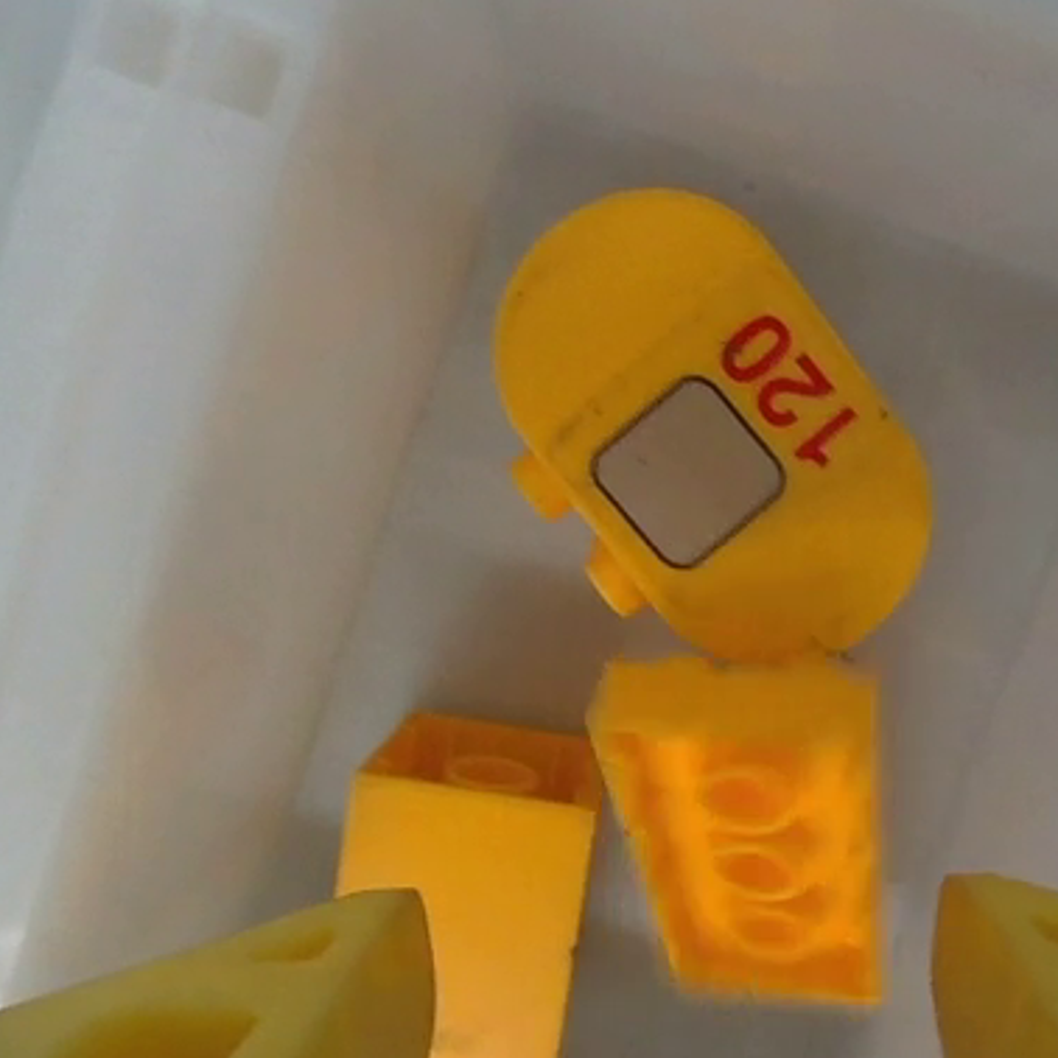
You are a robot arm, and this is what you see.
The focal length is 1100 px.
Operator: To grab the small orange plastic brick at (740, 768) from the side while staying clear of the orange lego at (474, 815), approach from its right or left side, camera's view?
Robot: Right
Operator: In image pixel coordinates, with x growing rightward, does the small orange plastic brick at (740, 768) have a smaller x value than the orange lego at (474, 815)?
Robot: No
